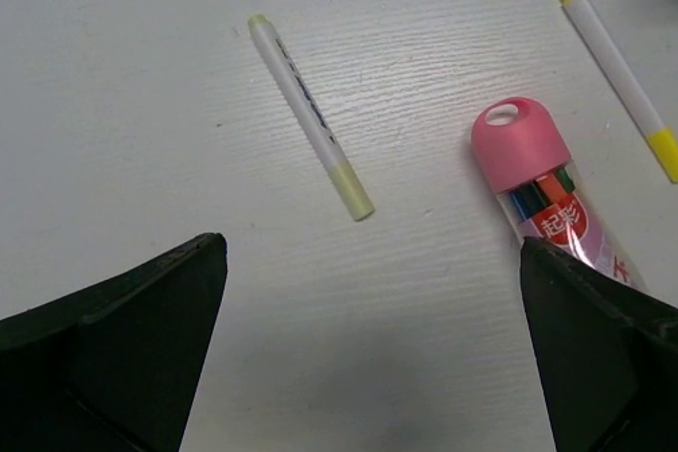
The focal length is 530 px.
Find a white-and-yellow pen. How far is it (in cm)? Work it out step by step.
Pixel: (310, 113)
Opposite edges: (253, 16), (365, 217)
Span in pixels = √((365 − 253)² + (217 − 16)²) = 230 px
Actual span ≈ 12.5 cm
Depth = focal length × actual span ÷ span in pixels = 530 × 12.5 ÷ 230 = 28.8 cm
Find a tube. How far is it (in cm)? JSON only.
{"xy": [525, 156], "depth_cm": 25.2}
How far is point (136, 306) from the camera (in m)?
0.10
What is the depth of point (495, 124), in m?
0.26
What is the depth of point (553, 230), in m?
0.25
